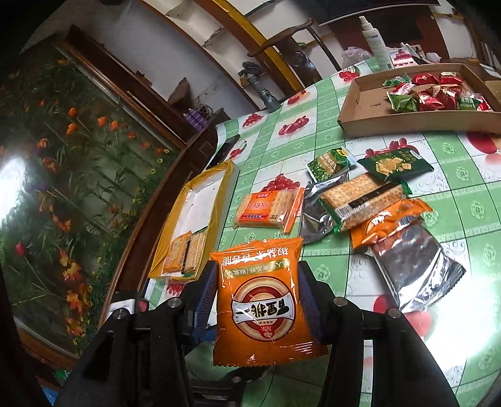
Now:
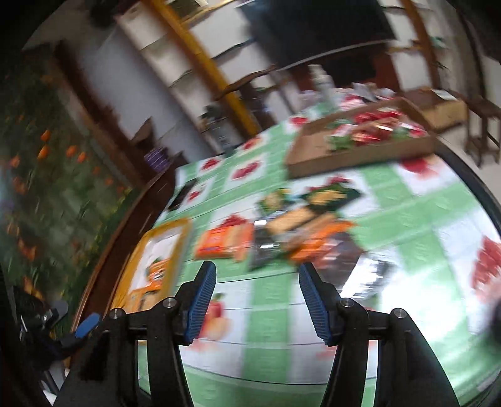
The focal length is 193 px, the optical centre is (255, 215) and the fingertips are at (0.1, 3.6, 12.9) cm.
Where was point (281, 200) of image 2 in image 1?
[336, 164]
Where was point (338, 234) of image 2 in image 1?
[406, 217]
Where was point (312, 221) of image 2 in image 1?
[375, 195]
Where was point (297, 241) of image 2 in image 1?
[357, 219]
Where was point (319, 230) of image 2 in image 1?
[384, 207]
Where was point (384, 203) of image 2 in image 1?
[454, 184]
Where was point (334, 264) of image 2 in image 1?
[399, 252]
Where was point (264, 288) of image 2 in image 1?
[318, 271]
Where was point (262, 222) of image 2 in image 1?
[313, 189]
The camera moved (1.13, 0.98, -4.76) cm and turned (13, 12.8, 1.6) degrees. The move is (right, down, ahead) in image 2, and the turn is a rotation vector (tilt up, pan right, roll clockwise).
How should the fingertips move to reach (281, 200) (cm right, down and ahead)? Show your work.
In image 1: (336, 164)
Lens distortion: small
Without the rotation = (336, 164) rotated by (-13, -12.8, -1.6) degrees = (286, 209)
Disparity in y = 209 − 200 = 9 px, too small to triangulate
Depth ≈ 32.7 cm
Right of the camera = (x − centre x) × depth ÷ focal length = (281 − 255) × 32.7 ÷ 193 = 4.4 cm
Down from the camera = (y − centre y) × depth ÷ focal length = (200 − 215) × 32.7 ÷ 193 = -2.5 cm
Offset = (right, down, depth) − fingertips = (4.4, -2.5, 32.7) − (0.1, 3.6, 12.9) = (4.3, -6.1, 19.8) cm
Between the fingers? no
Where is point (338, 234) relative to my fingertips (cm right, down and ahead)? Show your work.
In image 1: (406, 217)
Lens distortion: too large to triangulate
Depth ≈ 20.6 cm
Right of the camera ≈ 9.4 cm
Down from the camera ≈ 2.2 cm
Offset = (right, down, depth) − fingertips = (9.4, 2.2, 20.6) − (0.1, 3.6, 12.9) = (9.3, -1.4, 7.7) cm
Between the fingers? no
